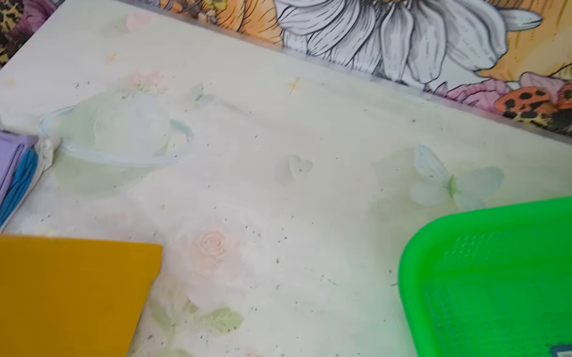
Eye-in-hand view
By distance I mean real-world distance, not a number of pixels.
As the crow flies, pixel [161, 291] to pixel [339, 179] is 269 mm.
As the crow flies, pixel [236, 323] to pixel [477, 135] is 389 mm.
As the crow flies, pixel [90, 138] to pixel [418, 134] is 483 mm.
The estimated depth of pixel [300, 160] from the camera is 460 mm.
Pixel [90, 138] appears at a camera distance of 461 mm.
From where the picture was taken, pixel [477, 135] is about 489 mm away.
From the lens, pixel [339, 179] is about 447 mm away.
